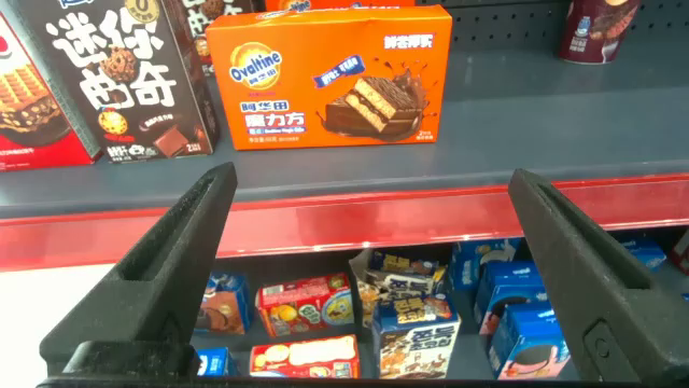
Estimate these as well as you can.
How far away does pixel <230, 119> sit from the point where this was shot? Write numbers in words.
twenty-eight centimetres
Answer this for the image: pixel <584, 137> closer to the camera than pixel <371, 212>?
no
Do you think pixel <131, 194> or pixel <271, 307> is closer to the camera?
pixel <131, 194>
Roughly how far is pixel <271, 307> from pixel <131, 194> in the actual scene? Write numbers in words.
thirty-three centimetres
Depth of pixel <148, 51> from the viewer? Write numbers in words.
twenty-four centimetres
Is pixel <477, 192> out past 56 centimetres from the camera?
no
